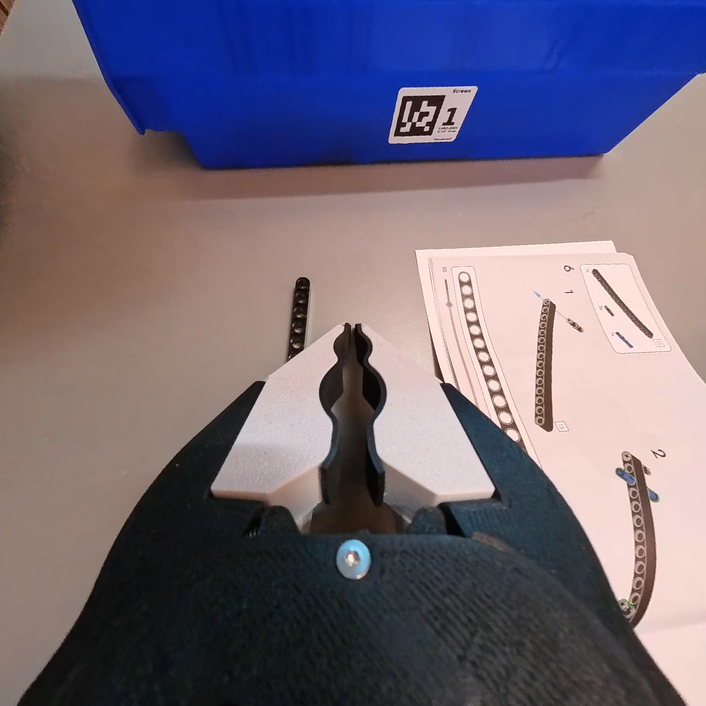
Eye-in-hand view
(1) depth from camera for the black holed beam near (300, 315)
[millimetres] Roughly is fine.
Solution: Around 152 mm.
(2) What's the depth of the grey table near (153, 305) in this frame? [millimetres] Roughly is fine.
Solution: Around 151 mm.
(3) How distant is the spot at (125, 95) from the grey table near (153, 305)? [millimetres] Roughly is fine.
Solution: Around 90 mm.
(4) Checking: how far is the instruction sheet near (565, 382) from my camera right now? [millimetres] Roughly is fine.
Solution: Around 145 mm.
(5) Estimate how far from the lens the spot at (662, 261) is. [millimetres] Roughly is fine.
Solution: Around 182 mm.
